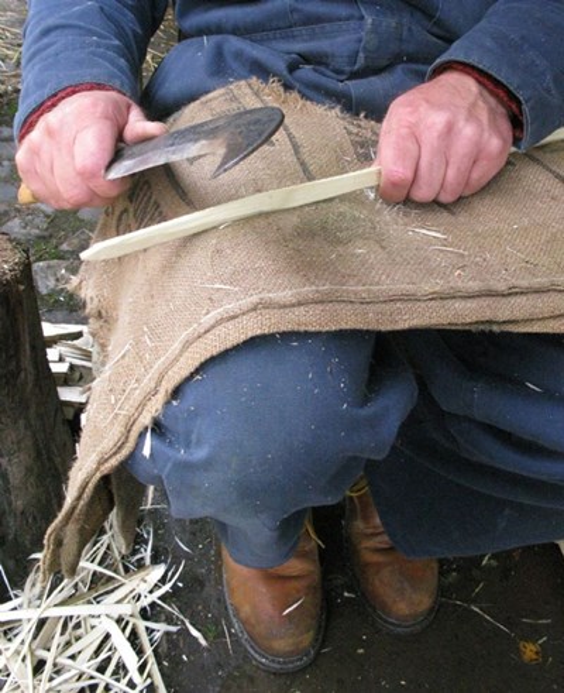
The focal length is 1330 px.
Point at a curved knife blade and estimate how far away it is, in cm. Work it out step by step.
Pixel: (202, 143)
Edges: (106, 168), (282, 120)
Span in the image = √((282 - 106)² + (168 - 120)²) = 182 px
Actual span ≈ 15.3 cm
Distance = focal length × actual span / span in the image = 1330 × 15.3 / 182 = 111.8 cm
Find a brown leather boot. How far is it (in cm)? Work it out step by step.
Pixel: (388, 569)
Edges: (347, 494), (420, 630)
Span in the image = √((420 - 347)² + (630 - 494)²) = 154 px
Actual span ≈ 18.8 cm
Distance = focal length × actual span / span in the image = 1330 × 18.8 / 154 = 162.4 cm
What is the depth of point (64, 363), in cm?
179.6
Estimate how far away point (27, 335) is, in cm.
144.5
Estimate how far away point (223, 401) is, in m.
1.172
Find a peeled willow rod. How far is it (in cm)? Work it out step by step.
Pixel: (233, 212)
Edges: (81, 254), (379, 172)
Span in the image = √((379 - 81)² + (254 - 172)²) = 309 px
Actual span ≈ 28.8 cm
Distance = focal length × actual span / span in the image = 1330 × 28.8 / 309 = 124.0 cm
